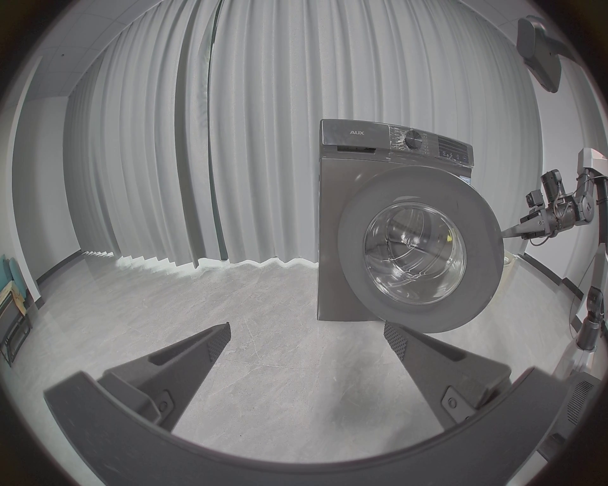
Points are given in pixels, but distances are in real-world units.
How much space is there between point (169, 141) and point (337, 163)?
1.079m

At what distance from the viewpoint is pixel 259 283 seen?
105.3 cm

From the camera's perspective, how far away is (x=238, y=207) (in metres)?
1.114

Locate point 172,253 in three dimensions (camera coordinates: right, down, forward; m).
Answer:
(-1.054, 0.088, 1.108)

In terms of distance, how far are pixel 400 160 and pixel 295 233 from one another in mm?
872

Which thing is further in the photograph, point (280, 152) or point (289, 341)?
point (280, 152)

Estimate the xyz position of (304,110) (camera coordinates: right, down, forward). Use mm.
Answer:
(10, -802, 829)

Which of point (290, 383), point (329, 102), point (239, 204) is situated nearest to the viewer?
point (290, 383)

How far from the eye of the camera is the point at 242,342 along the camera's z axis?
645 mm

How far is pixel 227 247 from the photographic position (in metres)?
1.188

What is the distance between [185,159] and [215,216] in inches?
18.13

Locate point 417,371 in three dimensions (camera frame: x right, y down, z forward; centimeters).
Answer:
(5.6, 6.3, 5.7)

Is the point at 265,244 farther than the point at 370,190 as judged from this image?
Yes

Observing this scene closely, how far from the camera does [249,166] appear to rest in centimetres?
97.2

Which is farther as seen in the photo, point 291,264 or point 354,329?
point 291,264

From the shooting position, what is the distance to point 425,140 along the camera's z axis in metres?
0.401

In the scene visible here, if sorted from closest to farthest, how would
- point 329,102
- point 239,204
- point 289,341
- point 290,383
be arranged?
point 290,383 < point 289,341 < point 329,102 < point 239,204

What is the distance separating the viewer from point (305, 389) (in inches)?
18.31

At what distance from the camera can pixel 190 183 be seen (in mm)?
967

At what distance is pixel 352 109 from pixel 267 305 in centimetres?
128.3

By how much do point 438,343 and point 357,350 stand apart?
709 mm

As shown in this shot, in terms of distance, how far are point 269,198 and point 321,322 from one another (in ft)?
2.734

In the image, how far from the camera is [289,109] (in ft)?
2.777
